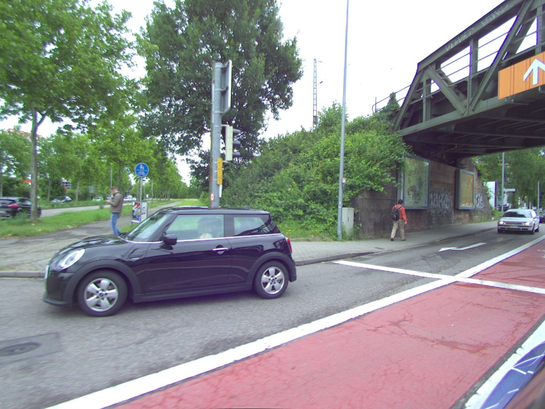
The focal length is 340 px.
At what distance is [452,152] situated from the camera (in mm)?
28091

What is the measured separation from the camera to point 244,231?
6409mm

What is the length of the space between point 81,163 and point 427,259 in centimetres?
7315

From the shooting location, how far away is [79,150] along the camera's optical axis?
70147 mm

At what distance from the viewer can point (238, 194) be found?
16.5 metres

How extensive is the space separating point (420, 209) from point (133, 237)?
1816cm

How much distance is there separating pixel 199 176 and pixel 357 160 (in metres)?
12.9

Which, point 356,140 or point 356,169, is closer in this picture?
point 356,169

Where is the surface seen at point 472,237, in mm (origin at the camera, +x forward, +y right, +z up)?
(17659, 9978, -1567)

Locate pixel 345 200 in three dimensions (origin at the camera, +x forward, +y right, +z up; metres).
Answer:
(15.03, 3.18, 0.17)

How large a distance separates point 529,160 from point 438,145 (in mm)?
30658

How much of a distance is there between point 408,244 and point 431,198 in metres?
7.82

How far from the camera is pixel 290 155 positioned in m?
19.6

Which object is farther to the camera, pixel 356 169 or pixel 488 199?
pixel 488 199

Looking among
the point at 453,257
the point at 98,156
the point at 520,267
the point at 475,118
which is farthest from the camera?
the point at 98,156

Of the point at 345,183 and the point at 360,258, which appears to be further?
the point at 345,183

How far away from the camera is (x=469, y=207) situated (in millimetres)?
27153

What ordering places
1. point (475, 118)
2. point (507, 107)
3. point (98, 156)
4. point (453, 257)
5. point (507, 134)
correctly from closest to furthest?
point (453, 257) < point (507, 107) < point (475, 118) < point (507, 134) < point (98, 156)

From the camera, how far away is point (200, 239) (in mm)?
5095

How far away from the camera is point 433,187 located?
21531 mm

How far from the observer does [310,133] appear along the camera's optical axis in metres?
21.3

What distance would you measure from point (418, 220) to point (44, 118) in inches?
801

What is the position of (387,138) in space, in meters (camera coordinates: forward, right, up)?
(17.51, 5.82, 3.20)
